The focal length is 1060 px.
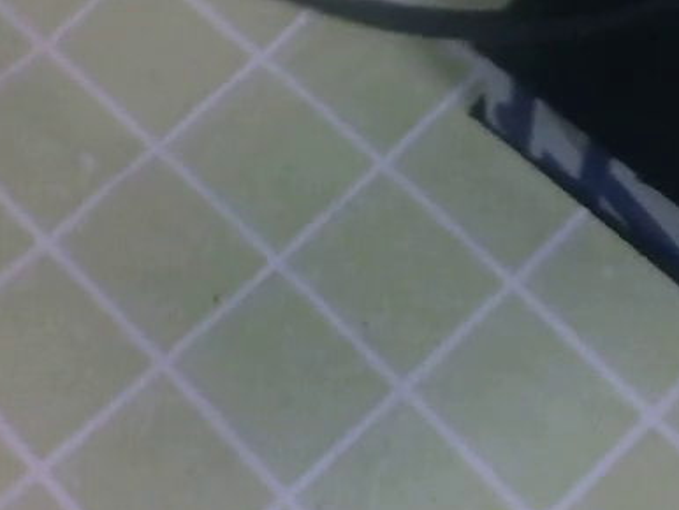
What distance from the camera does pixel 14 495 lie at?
0.284m

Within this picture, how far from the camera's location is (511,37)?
0.279 metres

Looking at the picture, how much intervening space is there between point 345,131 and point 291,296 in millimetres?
55

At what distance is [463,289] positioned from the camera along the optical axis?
288mm

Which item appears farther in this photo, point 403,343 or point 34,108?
point 34,108

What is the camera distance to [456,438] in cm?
27.4

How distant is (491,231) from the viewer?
294 millimetres

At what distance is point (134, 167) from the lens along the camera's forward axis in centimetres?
32.0

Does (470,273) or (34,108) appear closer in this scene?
(470,273)

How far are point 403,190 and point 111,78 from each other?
10.4cm

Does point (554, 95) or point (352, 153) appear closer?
point (554, 95)

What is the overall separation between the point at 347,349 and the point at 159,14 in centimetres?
13.4

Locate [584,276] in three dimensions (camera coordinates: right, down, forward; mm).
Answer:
(67, 6, 288)

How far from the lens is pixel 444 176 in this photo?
0.303 metres

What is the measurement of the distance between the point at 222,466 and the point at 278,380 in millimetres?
27

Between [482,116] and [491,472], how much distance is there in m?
0.104

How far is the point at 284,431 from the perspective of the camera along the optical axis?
28.0 cm

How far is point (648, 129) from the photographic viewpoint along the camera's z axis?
0.265 m

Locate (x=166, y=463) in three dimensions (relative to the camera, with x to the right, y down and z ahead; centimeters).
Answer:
(-4.6, 5.5, 28.1)

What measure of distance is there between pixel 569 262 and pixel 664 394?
44 millimetres

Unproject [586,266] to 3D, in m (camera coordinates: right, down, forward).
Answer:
(0.068, 0.003, 0.289)
